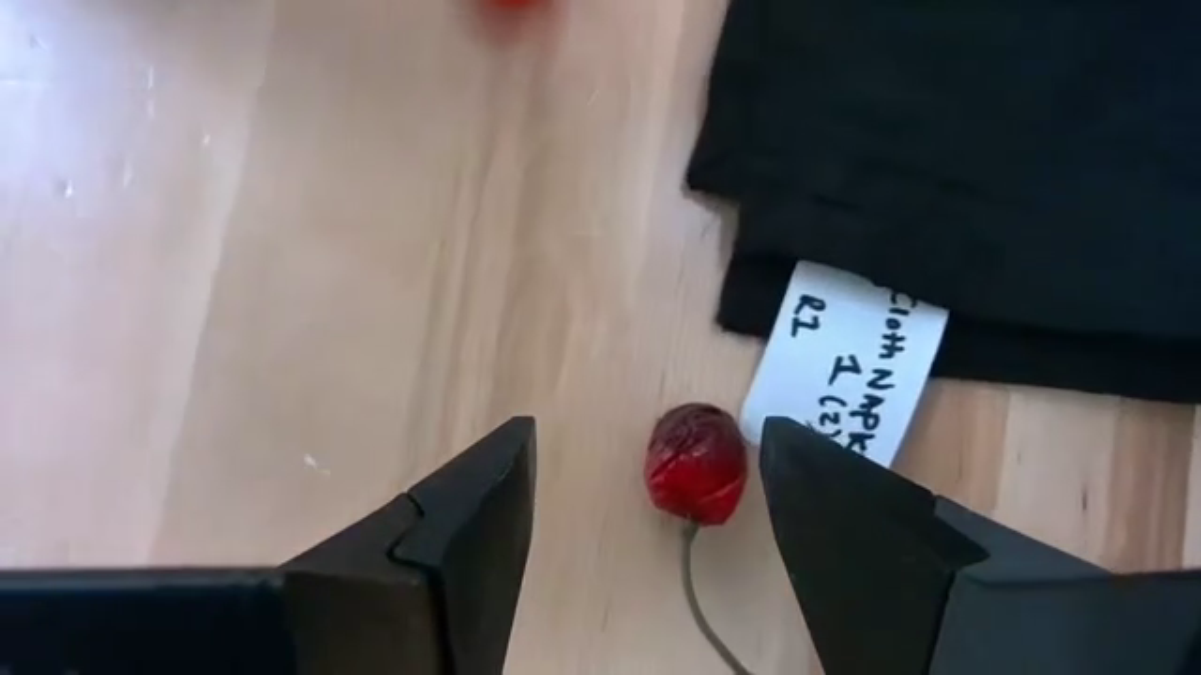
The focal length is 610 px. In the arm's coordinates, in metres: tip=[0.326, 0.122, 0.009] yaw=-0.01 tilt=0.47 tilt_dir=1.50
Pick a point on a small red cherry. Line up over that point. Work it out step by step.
Small red cherry: pixel (699, 449)
Going straight down, the gripper lands at: (653, 445)
Error right in the image ≈ 0.009 m
Error up in the image ≈ 0.000 m
Image right, in the arm's axes = (cos(yaw), sin(yaw)) = (cos(-0.01), sin(-0.01)) = (1.000, -0.010)
Image up, in the arm's axes = (-sin(yaw), cos(yaw)) = (0.010, 1.000)
Move = error right × image right + error up × image up = 0.009 × (1.000, -0.010) + 0.000 × (0.010, 1.000) = (0.009, 0.000) m
Goal = tip + move = (0.326, 0.122) + (0.009, 0.000) = (0.335, 0.122) m
Distance to move = √(0.009² + 0.000²) = 0.009 m
Already lined up (within 0.02 m)? 0.009 < 0.02, so yes
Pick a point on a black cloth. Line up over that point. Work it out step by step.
Black cloth: pixel (948, 147)
Going straight down, the gripper lands at: (653, 445)
Error right in the image ≈ 0.067 m
Error up in the image ≈ 0.066 m
Image right, in the arm's axes = (cos(yaw), sin(yaw)) = (cos(-0.01), sin(-0.01)) = (1.000, -0.010)
Image up, in the arm's axes = (-sin(yaw), cos(yaw)) = (0.010, 1.000)
Move = error right × image right + error up × image up = 0.067 × (1.000, -0.010) + 0.066 × (0.010, 1.000) = (0.068, 0.065) m
Goal = tip + move = (0.326, 0.122) + (0.068, 0.065) = (0.394, 0.187) m
Distance to move = √(0.068² + 0.065²) = 0.094 m
Already lined up (within 0.02 m)? 0.094 ≥ 0.02, so no
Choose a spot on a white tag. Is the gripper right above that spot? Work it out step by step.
White tag: pixel (856, 334)
Going straight down, the gripper lands at: (653, 445)
Error right in the image ≈ 0.046 m
Error up in the image ≈ 0.023 m
Image right, in the arm's axes = (cos(yaw), sin(yaw)) = (cos(-0.01), sin(-0.01)) = (1.000, -0.010)
Image up, in the arm's axes = (-sin(yaw), cos(yaw)) = (0.010, 1.000)
Move = error right × image right + error up × image up = 0.046 × (1.000, -0.010) + 0.023 × (0.010, 1.000) = (0.046, 0.023) m
Goal = tip + move = (0.326, 0.122) + (0.046, 0.023) = (0.372, 0.145) m
Distance to move = √(0.046² + 0.023²) = 0.051 m
Lined up (within 0.02 m)? 0.051 ≥ 0.02, so no
